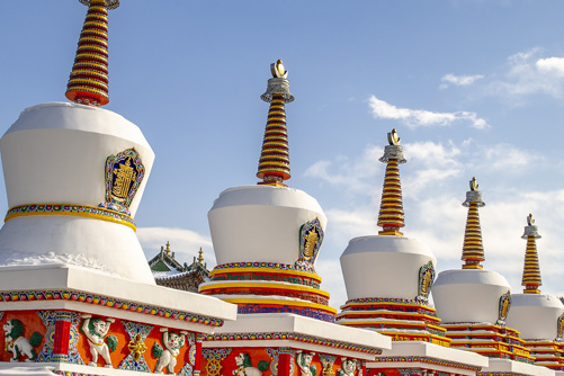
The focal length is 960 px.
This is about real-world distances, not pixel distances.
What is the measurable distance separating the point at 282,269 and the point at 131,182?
4.25 metres

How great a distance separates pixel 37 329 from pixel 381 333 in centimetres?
895

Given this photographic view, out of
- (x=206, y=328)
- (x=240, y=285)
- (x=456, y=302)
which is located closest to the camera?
(x=206, y=328)

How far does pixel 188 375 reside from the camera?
1189 cm

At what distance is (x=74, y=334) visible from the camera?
1028 centimetres

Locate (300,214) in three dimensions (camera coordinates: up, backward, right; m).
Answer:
(-0.45, -16.08, 0.30)

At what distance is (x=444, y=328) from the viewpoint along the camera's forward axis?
2368 centimetres

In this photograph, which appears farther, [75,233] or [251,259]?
[251,259]

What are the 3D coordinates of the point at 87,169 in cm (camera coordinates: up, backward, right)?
(23, -1191, -241)

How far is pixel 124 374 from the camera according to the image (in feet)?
34.1

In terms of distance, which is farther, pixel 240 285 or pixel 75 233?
pixel 240 285

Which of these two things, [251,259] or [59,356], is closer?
[59,356]

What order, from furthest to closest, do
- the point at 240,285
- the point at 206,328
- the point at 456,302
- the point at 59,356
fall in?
1. the point at 456,302
2. the point at 240,285
3. the point at 206,328
4. the point at 59,356

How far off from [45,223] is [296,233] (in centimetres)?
530

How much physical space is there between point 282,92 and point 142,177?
221 inches

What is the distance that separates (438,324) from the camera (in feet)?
68.1

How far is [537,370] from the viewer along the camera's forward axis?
79.4 feet

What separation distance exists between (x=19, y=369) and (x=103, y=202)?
295cm

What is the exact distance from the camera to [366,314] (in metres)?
19.8

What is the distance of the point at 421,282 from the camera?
2016cm

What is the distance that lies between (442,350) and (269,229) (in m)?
5.43

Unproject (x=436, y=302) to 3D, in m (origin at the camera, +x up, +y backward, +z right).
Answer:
(-3.00, -25.16, 4.04)

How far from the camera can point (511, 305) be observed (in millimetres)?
28418
